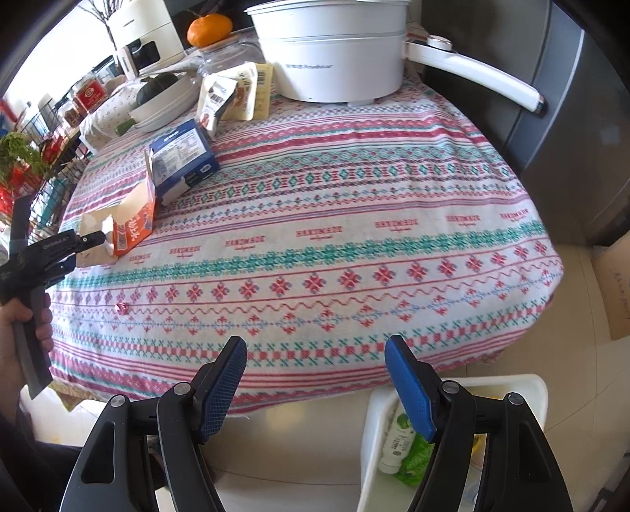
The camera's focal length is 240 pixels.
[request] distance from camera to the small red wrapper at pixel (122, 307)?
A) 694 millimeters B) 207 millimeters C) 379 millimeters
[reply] B
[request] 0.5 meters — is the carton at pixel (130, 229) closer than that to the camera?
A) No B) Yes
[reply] B
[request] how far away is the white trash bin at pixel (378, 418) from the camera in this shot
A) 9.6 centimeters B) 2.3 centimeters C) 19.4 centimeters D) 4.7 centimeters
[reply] C
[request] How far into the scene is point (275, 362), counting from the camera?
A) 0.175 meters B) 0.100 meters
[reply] A
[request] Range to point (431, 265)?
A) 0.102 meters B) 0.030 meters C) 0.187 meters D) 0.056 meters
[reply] C
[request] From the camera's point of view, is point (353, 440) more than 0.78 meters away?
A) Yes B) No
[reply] B
